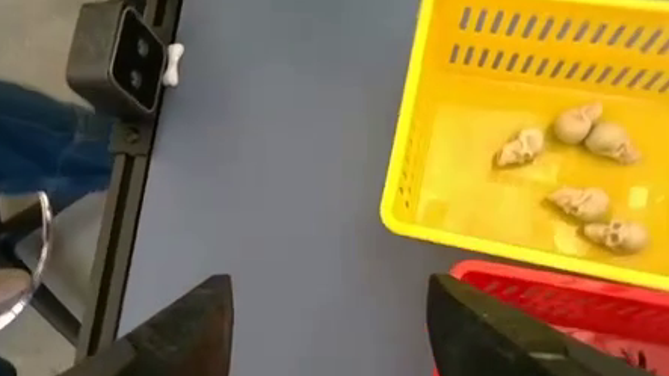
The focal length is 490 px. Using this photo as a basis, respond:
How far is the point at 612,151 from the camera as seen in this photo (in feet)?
0.799

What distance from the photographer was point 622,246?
23.1 cm

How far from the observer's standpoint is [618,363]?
6.7 centimetres

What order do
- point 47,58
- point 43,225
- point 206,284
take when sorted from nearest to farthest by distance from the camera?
point 206,284, point 43,225, point 47,58

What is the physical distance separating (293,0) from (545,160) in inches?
6.43

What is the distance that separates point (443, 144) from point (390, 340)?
0.102m

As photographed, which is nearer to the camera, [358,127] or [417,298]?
[417,298]

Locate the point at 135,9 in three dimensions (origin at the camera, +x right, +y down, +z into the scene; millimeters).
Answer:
(-108, -96, 262)

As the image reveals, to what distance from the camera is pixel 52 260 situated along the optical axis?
1061 millimetres

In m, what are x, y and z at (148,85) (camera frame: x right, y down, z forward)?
(-0.099, -0.055, 0.257)

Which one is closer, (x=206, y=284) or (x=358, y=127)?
(x=206, y=284)

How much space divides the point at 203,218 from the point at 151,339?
19.5 centimetres

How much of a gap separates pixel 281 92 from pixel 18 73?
1.296 meters

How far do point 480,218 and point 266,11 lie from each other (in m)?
0.167

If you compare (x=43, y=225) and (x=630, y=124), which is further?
(x=43, y=225)

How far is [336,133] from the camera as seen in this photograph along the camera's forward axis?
0.268m

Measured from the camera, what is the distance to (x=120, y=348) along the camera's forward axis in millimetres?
67

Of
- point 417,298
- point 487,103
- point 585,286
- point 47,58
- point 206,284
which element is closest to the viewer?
point 206,284

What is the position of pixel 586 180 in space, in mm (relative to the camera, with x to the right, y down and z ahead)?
(120, -3, 249)

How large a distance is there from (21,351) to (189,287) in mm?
1011

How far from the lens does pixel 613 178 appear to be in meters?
0.249

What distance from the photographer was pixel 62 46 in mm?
1265

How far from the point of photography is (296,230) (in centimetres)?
25.5
